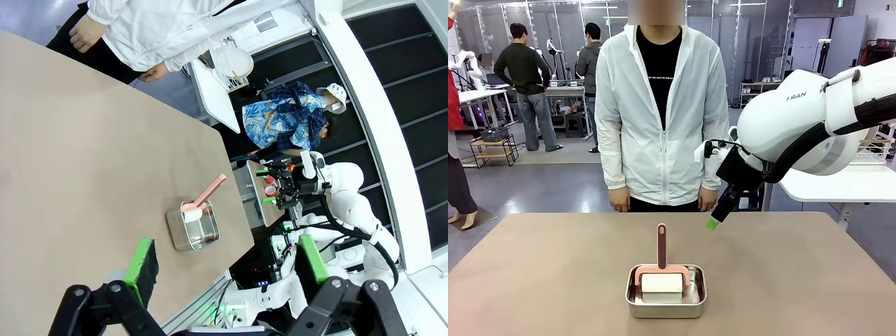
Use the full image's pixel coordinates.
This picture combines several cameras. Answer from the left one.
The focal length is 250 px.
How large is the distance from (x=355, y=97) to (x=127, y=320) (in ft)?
14.885

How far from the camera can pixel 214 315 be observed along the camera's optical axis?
35.56 inches

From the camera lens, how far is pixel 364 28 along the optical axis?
365.3cm

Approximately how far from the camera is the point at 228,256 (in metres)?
0.854

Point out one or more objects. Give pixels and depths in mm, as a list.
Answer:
- pan (184,238): 585 mm
- table (63,141): 393 mm

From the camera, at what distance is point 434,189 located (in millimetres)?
3252

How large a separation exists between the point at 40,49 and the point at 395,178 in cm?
448.0

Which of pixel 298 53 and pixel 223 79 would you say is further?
pixel 298 53

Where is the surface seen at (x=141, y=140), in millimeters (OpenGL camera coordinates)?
(-209, 81, -630)

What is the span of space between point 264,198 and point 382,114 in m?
2.907

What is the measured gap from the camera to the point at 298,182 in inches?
27.34

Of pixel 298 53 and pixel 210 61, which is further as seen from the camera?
pixel 298 53

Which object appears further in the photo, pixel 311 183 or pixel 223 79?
pixel 223 79

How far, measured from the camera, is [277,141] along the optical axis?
203.0cm

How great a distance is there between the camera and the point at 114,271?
1.335 feet

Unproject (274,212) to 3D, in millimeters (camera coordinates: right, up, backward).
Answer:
(499, -398, -2391)

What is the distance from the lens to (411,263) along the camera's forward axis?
3338mm

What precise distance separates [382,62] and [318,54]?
1209 millimetres
